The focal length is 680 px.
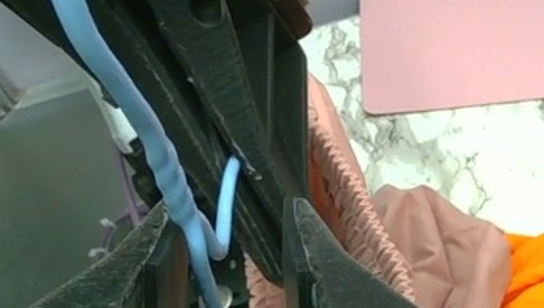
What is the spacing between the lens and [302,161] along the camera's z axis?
20.8 cm

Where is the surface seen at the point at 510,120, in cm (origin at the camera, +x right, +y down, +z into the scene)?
(23.3, -3.3, 66.1)

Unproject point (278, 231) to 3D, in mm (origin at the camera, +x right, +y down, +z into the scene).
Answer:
(2, 21, 191)

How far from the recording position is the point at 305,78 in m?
0.228

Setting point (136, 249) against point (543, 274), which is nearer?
point (136, 249)

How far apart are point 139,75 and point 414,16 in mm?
658

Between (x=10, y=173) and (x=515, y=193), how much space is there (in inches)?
21.43

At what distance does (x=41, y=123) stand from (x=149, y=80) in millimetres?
689

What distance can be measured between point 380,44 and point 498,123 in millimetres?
173

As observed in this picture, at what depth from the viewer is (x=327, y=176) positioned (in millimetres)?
247

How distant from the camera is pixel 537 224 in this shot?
58.4cm

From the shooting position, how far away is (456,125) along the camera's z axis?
0.673 meters

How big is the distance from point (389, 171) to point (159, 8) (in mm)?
511

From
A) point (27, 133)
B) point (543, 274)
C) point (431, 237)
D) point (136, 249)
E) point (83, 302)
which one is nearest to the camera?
point (83, 302)

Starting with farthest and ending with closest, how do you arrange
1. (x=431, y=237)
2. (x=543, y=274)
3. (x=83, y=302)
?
(x=431, y=237) > (x=543, y=274) > (x=83, y=302)

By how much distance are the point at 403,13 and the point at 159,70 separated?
0.660 metres

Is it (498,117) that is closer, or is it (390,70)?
(498,117)

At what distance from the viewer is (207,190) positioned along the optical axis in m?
0.184

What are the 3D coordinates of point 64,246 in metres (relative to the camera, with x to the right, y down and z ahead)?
(-0.210, 0.094, 0.685)

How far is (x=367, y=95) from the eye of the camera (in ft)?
2.371

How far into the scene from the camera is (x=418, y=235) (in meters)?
0.571

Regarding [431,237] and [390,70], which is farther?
[390,70]

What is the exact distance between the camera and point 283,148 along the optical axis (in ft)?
0.665
